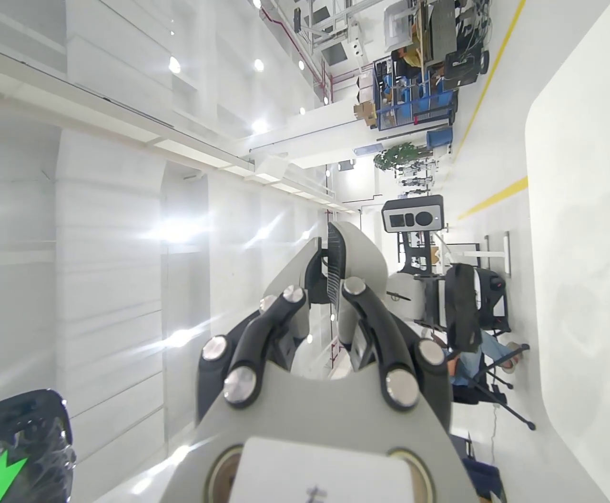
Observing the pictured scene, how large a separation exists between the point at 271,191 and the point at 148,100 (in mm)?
3098

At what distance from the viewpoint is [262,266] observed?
550.3 centimetres

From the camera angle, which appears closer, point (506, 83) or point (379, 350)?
point (379, 350)

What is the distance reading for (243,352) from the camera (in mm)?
66

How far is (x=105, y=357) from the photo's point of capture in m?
3.243

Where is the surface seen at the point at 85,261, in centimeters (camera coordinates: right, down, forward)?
(-348.7, 38.6, 310.1)

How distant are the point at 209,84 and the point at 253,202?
258.7cm

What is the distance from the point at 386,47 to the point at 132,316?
5.949 m

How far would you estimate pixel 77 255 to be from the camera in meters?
3.044

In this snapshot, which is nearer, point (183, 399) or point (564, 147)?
point (564, 147)

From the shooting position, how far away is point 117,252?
3408 millimetres

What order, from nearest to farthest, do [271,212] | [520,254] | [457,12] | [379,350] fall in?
1. [379,350]
2. [520,254]
3. [457,12]
4. [271,212]

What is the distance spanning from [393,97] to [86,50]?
4.800m

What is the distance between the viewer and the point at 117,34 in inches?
123.16

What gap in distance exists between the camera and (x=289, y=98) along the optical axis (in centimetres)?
633.5

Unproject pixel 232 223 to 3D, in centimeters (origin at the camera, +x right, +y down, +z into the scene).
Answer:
(-213.0, -27.5, 494.9)

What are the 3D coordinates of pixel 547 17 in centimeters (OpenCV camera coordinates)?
(156.6, -152.2, 145.2)

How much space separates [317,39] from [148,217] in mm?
4155

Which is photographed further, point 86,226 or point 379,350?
point 86,226

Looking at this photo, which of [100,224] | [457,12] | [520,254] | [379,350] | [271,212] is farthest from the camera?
[271,212]

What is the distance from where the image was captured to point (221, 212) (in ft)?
15.736

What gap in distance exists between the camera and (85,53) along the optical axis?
9.380 feet

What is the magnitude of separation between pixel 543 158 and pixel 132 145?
5.047m
